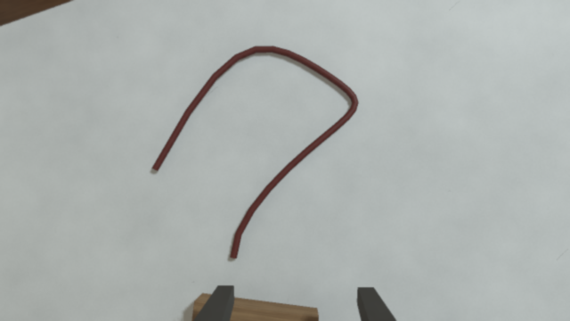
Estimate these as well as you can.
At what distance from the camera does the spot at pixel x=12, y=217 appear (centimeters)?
21.3cm
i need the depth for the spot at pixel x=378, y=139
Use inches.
8.3in
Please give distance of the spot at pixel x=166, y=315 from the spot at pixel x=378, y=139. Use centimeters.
16.1cm
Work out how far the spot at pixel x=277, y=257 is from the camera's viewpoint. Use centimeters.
20.5cm
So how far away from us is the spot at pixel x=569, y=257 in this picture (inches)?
7.9in
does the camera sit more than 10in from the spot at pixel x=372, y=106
no
